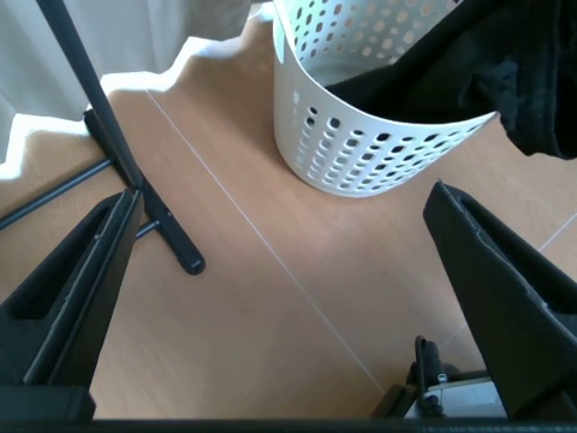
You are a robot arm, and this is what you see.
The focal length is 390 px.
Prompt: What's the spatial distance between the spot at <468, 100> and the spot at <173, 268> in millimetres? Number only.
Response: 561

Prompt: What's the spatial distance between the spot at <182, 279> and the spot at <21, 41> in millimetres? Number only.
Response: 470

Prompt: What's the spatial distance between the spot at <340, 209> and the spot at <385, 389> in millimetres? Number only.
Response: 349

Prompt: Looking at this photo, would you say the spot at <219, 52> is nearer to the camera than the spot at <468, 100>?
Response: no

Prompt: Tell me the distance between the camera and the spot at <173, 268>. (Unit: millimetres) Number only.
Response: 739

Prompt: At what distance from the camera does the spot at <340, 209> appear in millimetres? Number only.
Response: 834

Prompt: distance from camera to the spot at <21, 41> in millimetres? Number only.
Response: 568

